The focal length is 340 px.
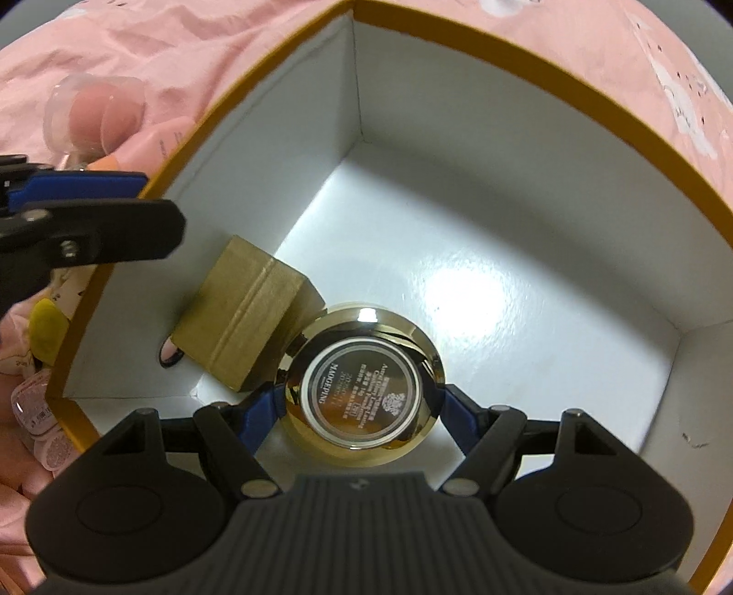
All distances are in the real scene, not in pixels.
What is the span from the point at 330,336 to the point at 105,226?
89 mm

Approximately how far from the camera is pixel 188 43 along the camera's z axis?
19.9cm

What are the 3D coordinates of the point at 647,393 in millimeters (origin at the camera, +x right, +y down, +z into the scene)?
(203, 60, 176)

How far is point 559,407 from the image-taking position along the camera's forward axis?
0.183m

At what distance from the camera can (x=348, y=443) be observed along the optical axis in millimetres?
132

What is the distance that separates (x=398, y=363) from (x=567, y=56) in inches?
14.03

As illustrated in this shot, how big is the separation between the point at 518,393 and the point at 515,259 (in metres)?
0.083

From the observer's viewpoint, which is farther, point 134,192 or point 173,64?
point 173,64

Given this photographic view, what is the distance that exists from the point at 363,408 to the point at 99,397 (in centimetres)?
11.1

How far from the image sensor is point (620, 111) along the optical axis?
0.094 meters

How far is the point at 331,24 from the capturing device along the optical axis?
0.119 meters

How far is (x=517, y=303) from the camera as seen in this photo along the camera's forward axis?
195 millimetres

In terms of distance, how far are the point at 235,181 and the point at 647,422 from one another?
295 millimetres

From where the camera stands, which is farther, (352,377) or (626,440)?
(626,440)

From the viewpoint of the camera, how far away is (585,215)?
165 mm

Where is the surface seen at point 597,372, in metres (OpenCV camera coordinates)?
(0.154, 0.042, 0.184)

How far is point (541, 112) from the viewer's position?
124mm

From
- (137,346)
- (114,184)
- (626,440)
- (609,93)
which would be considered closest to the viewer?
(114,184)

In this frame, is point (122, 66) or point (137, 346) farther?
point (122, 66)

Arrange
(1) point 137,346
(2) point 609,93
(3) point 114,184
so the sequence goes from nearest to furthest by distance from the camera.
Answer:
(3) point 114,184 < (1) point 137,346 < (2) point 609,93

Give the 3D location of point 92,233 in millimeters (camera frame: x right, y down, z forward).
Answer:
(-63, -18, 61)

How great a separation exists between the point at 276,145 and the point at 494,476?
0.519 feet

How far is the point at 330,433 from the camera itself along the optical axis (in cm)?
13.2
